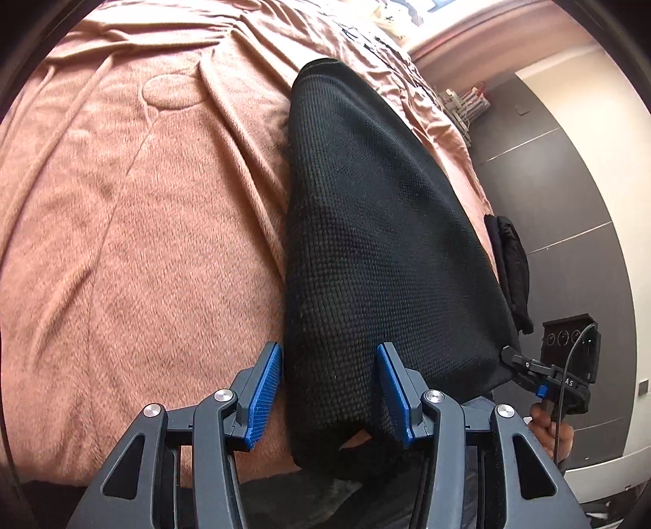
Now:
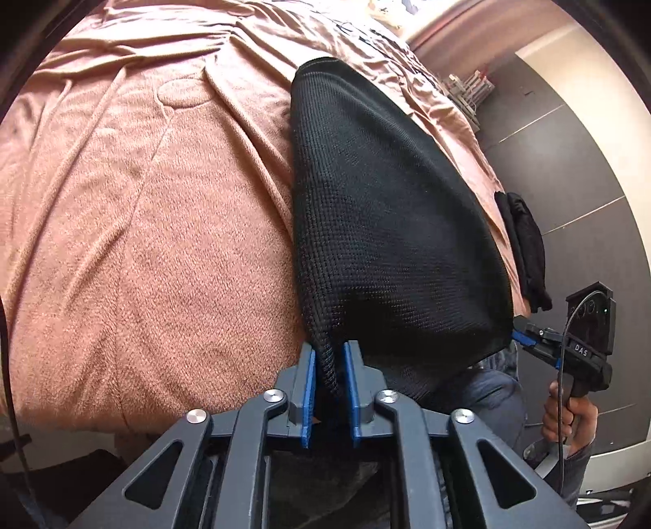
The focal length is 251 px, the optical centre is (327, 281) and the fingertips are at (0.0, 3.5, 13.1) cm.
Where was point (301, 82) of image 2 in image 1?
[303, 86]
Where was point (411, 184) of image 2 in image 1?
[410, 206]
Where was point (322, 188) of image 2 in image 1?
[318, 216]
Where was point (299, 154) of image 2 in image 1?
[296, 173]
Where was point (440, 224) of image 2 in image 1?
[437, 252]
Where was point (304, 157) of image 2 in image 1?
[302, 175]
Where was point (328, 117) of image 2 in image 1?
[330, 127]
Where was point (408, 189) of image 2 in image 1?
[407, 212]
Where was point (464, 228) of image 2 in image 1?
[459, 255]
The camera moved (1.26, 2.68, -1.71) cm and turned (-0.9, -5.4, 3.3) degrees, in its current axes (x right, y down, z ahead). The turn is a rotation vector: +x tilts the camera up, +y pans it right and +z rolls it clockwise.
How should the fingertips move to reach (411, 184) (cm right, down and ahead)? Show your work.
Match in image 1: (410, 206)
Lens distortion: too large to triangulate
Estimated depth ≈ 19.3 cm
Right of the camera ≈ 7.1 cm
Down from the camera ≈ -8.3 cm
From the fingertips = (right, down, depth) - fingertips = (7.1, -8.3, 19.3) - (0.0, 3.5, 13.1) = (7.1, -11.8, 6.2) cm
Between the fingers? no
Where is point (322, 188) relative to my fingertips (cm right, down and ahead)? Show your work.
Match in image 1: (318, 216)
Lens distortion: too large to triangulate
Estimated depth ≈ 14.0 cm
Right of the camera ≈ -0.3 cm
Down from the camera ≈ -5.5 cm
From the fingertips = (right, down, depth) - fingertips = (-0.3, -5.5, 14.0) - (0.0, 3.5, 13.1) = (-0.3, -9.0, 0.9) cm
Between the fingers? no
